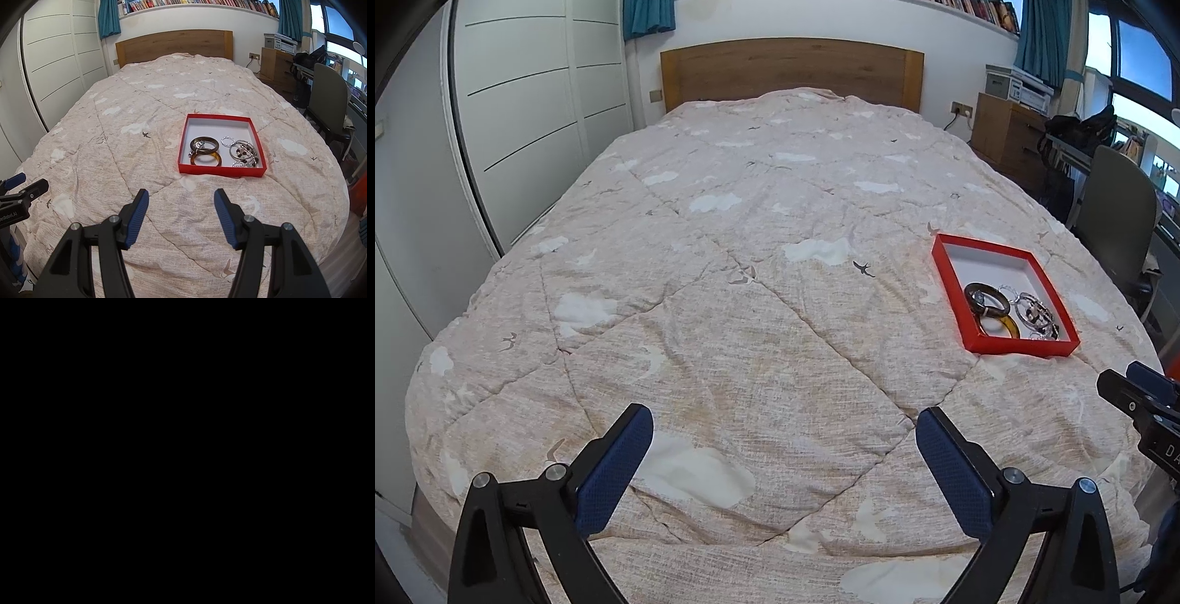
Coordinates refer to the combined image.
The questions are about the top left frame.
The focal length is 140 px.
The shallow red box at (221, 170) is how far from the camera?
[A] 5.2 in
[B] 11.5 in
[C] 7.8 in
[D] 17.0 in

B

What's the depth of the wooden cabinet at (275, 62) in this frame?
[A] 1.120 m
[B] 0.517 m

A

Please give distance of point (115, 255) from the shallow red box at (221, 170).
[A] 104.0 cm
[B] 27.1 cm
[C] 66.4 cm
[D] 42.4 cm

B

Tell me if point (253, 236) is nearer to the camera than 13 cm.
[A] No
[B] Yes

B

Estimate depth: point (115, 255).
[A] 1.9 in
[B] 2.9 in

A

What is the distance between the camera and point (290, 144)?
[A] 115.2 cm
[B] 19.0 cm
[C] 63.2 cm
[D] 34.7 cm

D

